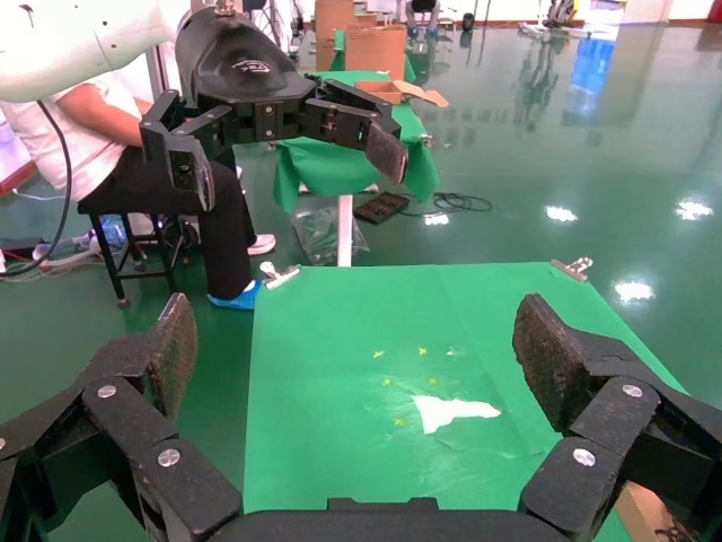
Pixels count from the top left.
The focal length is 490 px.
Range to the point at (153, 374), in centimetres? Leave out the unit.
10.7
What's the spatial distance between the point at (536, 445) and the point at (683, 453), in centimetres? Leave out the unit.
54.0
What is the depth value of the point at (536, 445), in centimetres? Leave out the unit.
58.8
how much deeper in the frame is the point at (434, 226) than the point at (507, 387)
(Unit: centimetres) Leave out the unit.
159.7
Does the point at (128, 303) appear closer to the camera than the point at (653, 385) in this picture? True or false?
false
